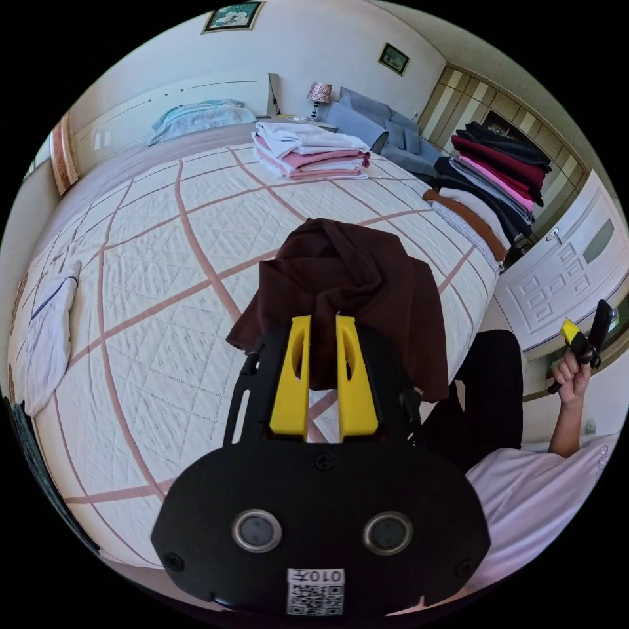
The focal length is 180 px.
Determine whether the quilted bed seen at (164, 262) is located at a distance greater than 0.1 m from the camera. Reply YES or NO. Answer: YES
